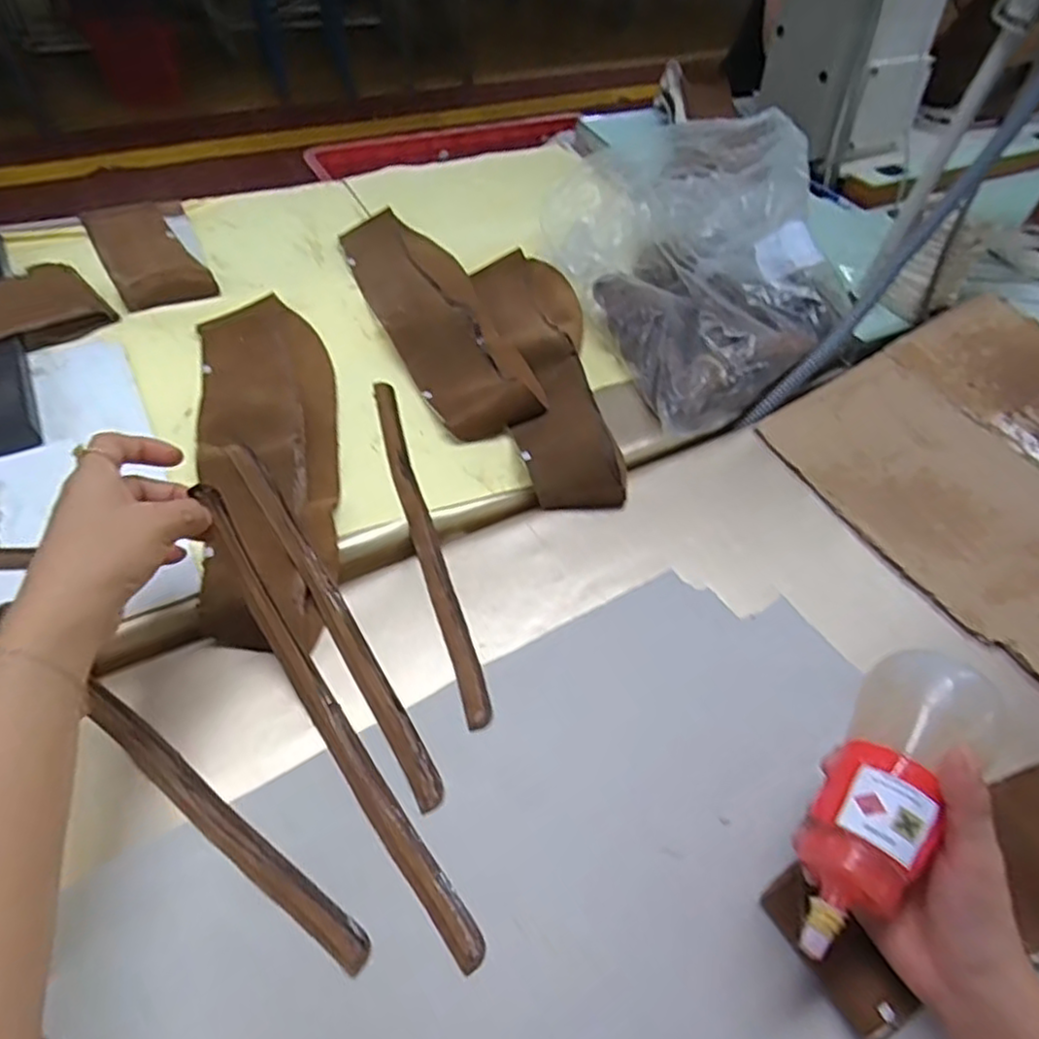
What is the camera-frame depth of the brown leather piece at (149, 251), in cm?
69.5
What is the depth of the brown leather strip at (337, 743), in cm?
41.0
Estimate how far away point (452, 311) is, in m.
0.658
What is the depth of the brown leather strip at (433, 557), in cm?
53.2
